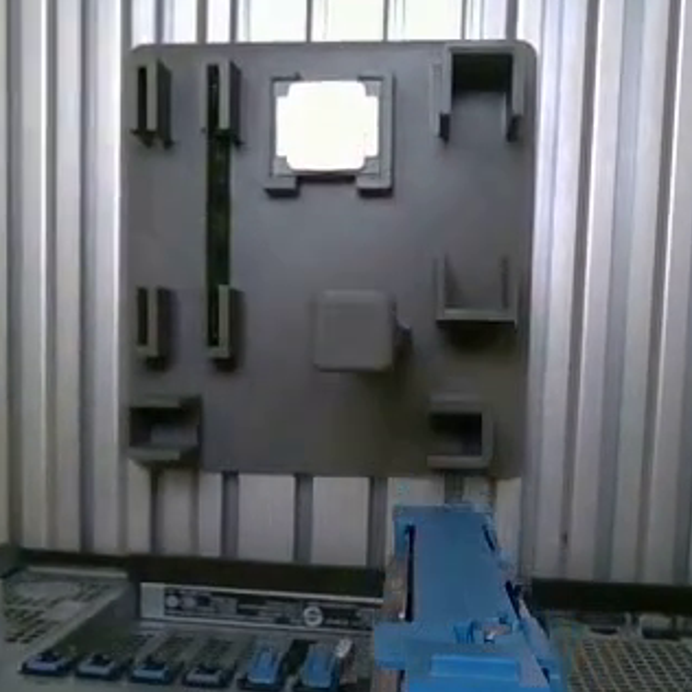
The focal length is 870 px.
[INFO] the holder plate at (x=307, y=410) to the case at (x=3, y=673) straight line: 19 cm
[INFO] object width the holder plate at (x=307, y=410): 21 cm
[INFO] farther from viewpoint the holder plate at (x=307, y=410) vs the case at (x=3, y=673): The holder plate
